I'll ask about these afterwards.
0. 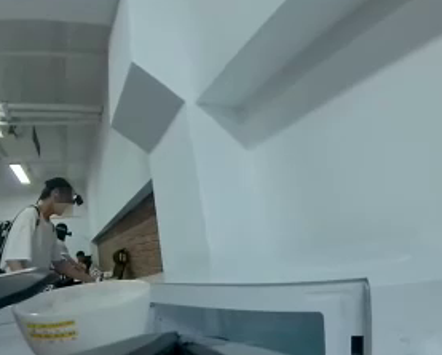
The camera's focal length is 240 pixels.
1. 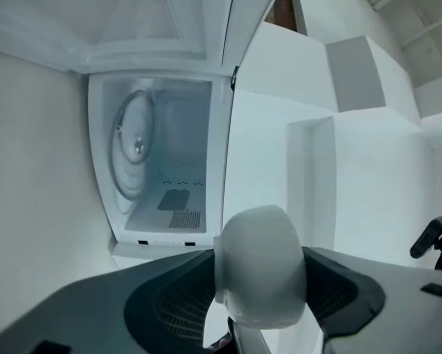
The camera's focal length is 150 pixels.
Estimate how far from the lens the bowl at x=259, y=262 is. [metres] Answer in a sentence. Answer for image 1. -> The camera is separated from the bowl at x=259, y=262 by 0.08 metres.
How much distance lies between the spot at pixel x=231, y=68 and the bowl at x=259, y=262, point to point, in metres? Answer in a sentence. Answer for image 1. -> The Euclidean distance from the spot at pixel x=231, y=68 to the bowl at x=259, y=262 measures 0.20 metres.
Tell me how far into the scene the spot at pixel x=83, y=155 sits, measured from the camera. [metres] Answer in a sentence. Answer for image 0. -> Looking through the camera, the spot at pixel x=83, y=155 is about 4.05 metres away.
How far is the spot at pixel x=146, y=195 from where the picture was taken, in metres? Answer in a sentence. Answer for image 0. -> The spot at pixel x=146, y=195 lies at roughly 1.50 metres from the camera.
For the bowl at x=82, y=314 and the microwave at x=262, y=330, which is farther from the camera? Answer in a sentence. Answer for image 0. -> For the bowl at x=82, y=314 versus the microwave at x=262, y=330, the deeper object is the microwave.
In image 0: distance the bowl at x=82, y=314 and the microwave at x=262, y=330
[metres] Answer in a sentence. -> The direct distance between the bowl at x=82, y=314 and the microwave at x=262, y=330 works out to 0.51 metres.
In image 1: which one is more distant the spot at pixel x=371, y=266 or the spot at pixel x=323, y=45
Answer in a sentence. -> As for the spot at pixel x=371, y=266 and the spot at pixel x=323, y=45, the farther away is the spot at pixel x=323, y=45.
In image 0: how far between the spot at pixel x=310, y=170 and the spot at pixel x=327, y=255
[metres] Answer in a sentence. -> distance from the spot at pixel x=310, y=170 to the spot at pixel x=327, y=255 is roughly 0.20 metres
